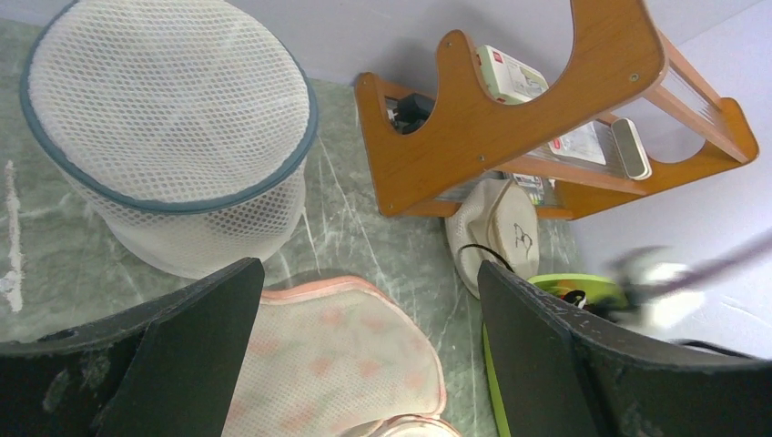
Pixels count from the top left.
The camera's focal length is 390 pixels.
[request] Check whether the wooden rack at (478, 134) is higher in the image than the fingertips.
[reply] Yes
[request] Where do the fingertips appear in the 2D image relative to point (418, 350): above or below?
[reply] Above
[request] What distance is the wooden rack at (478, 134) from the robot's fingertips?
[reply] About 0.255 meters
